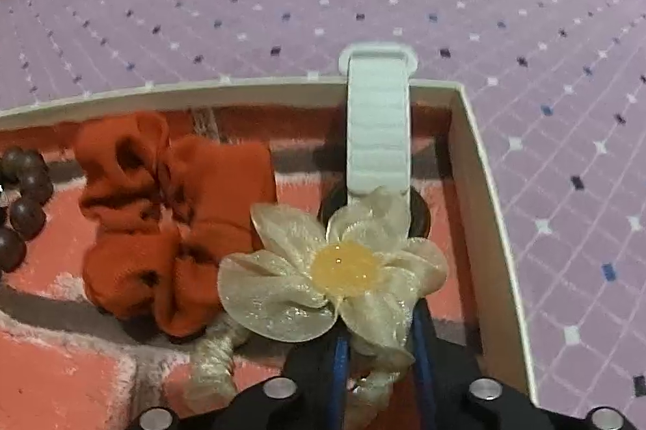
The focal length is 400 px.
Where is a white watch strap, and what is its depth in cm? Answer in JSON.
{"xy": [378, 126], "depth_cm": 12.8}
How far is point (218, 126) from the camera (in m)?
0.181
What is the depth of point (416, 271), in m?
0.112
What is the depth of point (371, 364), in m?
0.104
